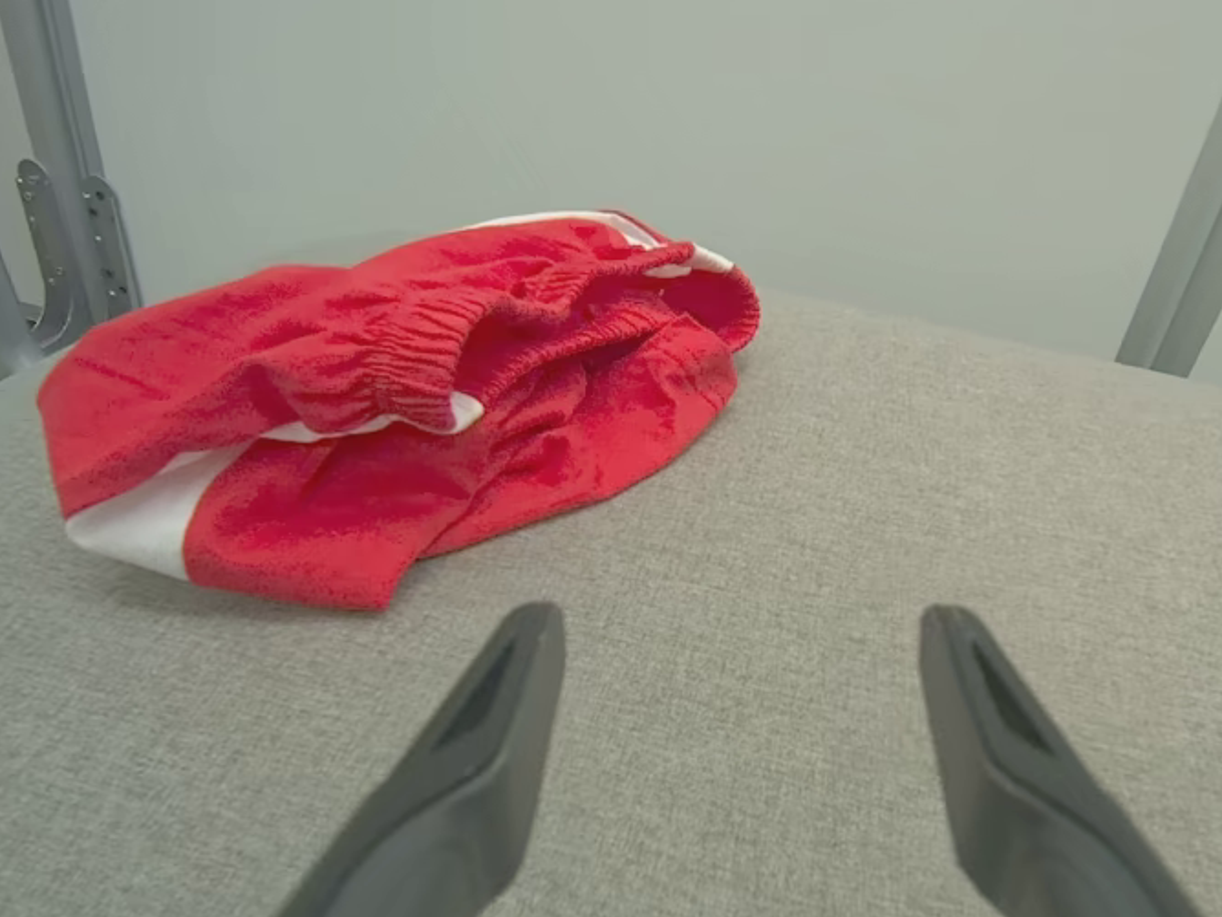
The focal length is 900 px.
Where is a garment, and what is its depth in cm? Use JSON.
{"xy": [324, 420], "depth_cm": 20.9}
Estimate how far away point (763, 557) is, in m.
0.27
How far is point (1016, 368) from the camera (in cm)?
41.1
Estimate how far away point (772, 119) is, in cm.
68.8
